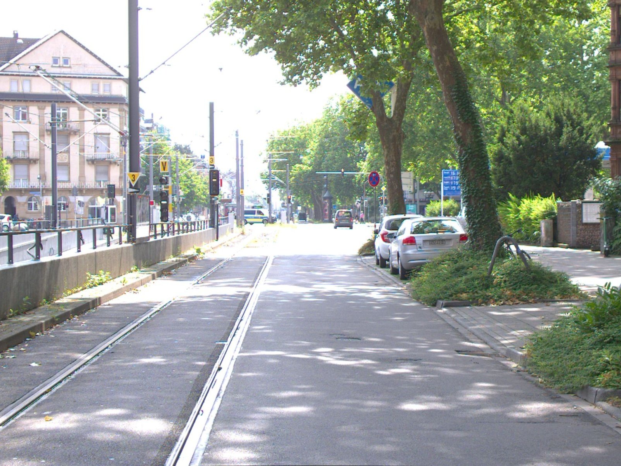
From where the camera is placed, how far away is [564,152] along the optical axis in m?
58.3

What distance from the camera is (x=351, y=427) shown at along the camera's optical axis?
968 centimetres

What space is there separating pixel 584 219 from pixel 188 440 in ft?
134

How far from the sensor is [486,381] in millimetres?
12563

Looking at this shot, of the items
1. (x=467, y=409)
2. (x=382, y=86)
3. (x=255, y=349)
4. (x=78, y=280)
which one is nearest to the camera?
(x=467, y=409)

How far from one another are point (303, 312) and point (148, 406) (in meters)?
10.2

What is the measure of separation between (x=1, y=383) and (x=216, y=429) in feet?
10.9

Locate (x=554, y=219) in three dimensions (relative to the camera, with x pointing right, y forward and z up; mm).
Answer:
(9390, 51289, 512)

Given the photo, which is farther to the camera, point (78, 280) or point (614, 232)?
point (614, 232)

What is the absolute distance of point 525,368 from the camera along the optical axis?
13856mm

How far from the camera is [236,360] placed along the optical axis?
46.6ft

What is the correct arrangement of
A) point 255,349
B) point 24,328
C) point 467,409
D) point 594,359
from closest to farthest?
point 467,409 → point 594,359 → point 255,349 → point 24,328

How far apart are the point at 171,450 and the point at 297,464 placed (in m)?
0.92

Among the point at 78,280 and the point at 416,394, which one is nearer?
the point at 416,394

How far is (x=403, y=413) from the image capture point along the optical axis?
10333 mm

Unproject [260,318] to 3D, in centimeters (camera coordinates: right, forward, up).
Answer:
(-73, 1938, -124)

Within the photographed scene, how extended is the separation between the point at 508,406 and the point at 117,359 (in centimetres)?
485

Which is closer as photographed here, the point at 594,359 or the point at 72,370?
the point at 594,359

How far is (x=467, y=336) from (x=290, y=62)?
114 ft

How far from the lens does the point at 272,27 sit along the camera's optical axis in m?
46.0

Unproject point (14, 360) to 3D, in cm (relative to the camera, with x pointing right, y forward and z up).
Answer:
(-308, 1384, -132)

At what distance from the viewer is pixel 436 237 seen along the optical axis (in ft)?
99.6

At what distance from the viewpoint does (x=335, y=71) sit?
188ft
